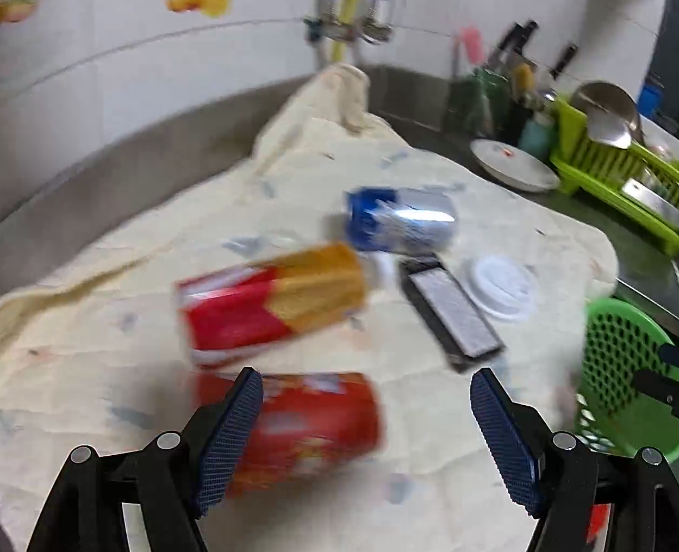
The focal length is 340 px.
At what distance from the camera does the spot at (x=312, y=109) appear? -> approx. 50.7 centimeters
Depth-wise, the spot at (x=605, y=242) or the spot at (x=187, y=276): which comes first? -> the spot at (x=187, y=276)
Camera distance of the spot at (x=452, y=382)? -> approx. 25.1 centimeters
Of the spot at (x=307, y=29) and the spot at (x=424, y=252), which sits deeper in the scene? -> the spot at (x=307, y=29)
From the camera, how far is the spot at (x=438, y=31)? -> approx. 56.7 centimeters
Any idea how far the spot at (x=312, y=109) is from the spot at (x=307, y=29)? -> approx. 15.0 centimeters
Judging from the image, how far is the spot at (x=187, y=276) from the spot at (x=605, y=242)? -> approx. 57.1 centimeters
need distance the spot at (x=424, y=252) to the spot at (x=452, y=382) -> approx. 13.9 centimeters
